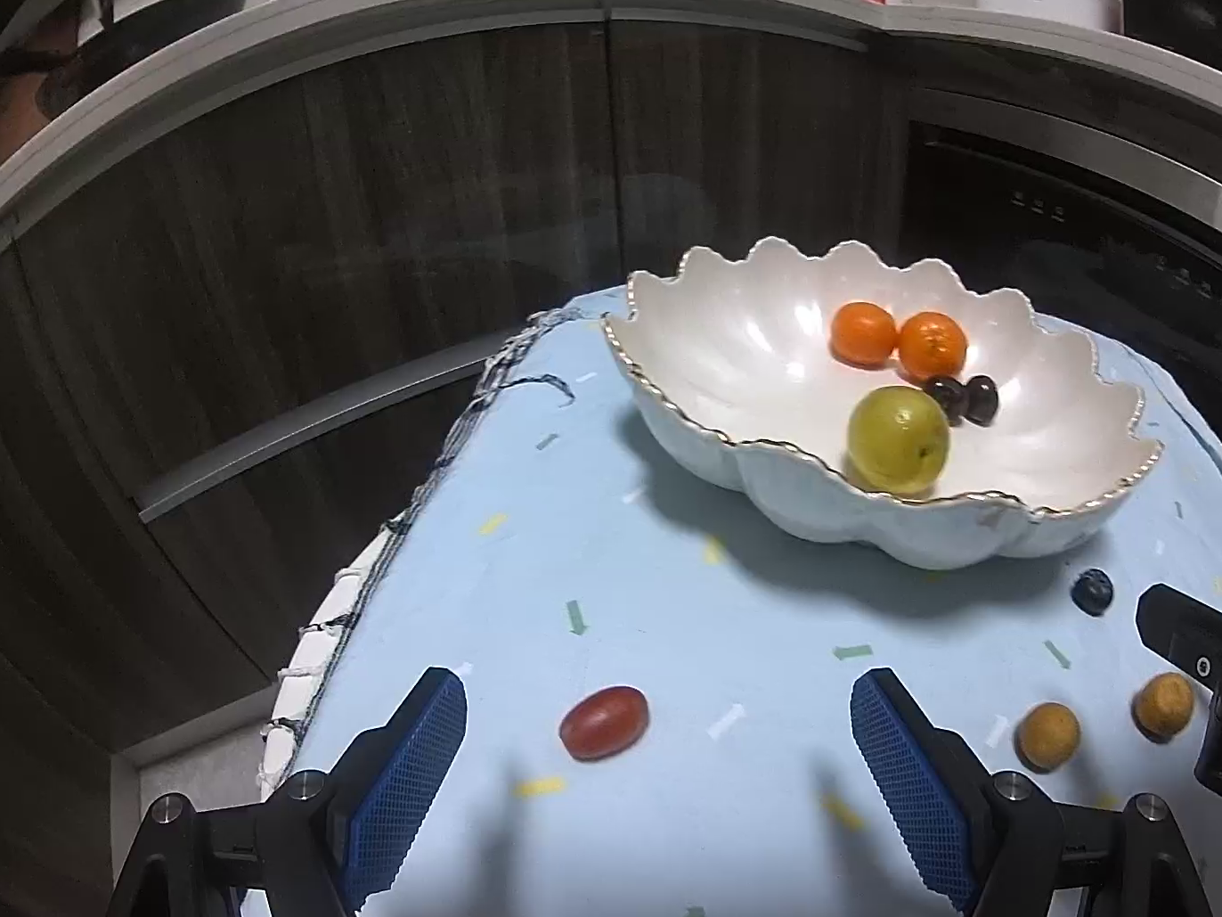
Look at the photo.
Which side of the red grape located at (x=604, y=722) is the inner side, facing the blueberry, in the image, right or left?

Right.

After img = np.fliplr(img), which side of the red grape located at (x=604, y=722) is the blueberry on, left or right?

Left.

